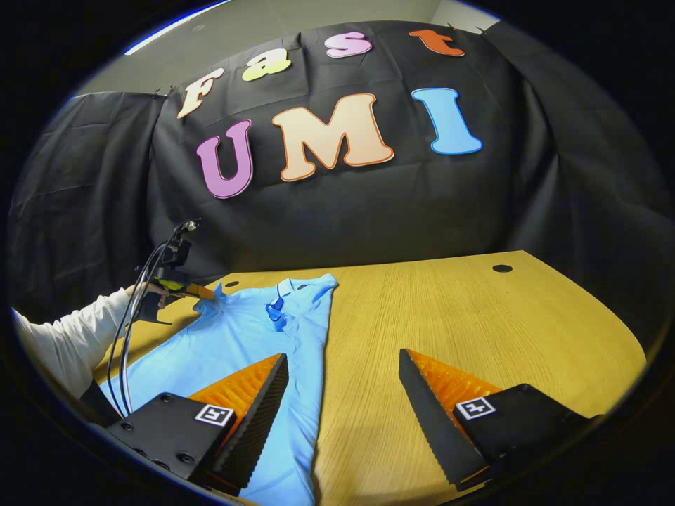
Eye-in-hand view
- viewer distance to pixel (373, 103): 58 cm
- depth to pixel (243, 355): 32 cm
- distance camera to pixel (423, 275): 56 cm
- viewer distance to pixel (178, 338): 38 cm
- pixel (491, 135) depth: 49 cm
